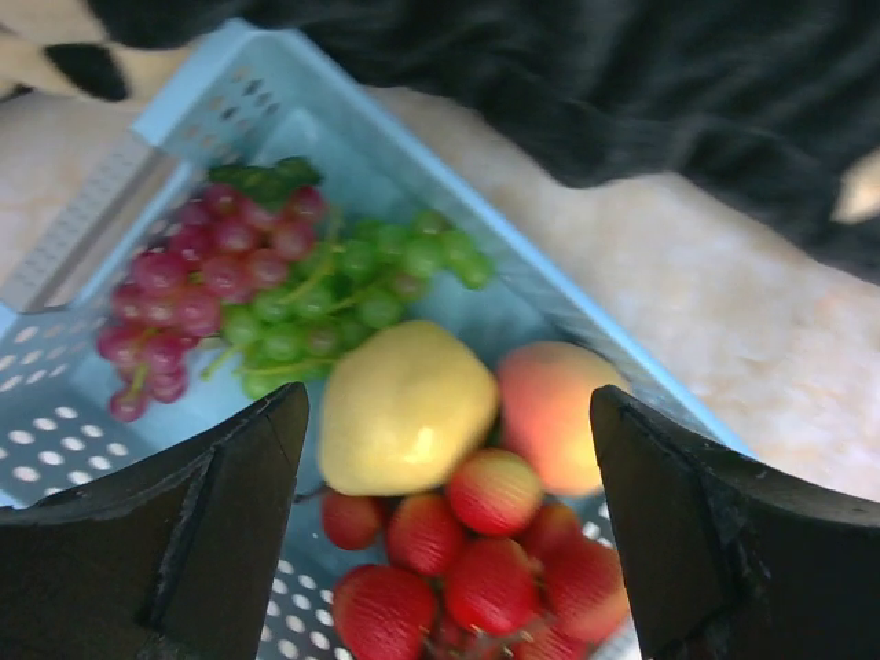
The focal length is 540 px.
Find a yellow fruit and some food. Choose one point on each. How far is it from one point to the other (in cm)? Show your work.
Yellow fruit: at (410, 399), depth: about 22.5 cm
Food: at (547, 378), depth: about 24.3 cm
Offset across the image: about 6.1 cm
Depth offset = 24.3 - 22.5 = 1.8 cm
Straight-line distance = sqrt(offset across the image^2 + depth offset^2) = sqrt(6.1^2 + 1.8^2) = 6.4 cm
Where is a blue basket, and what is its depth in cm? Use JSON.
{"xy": [257, 96], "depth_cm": 22.7}
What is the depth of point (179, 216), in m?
0.24
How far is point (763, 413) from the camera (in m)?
0.33
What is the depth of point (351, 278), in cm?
25.7
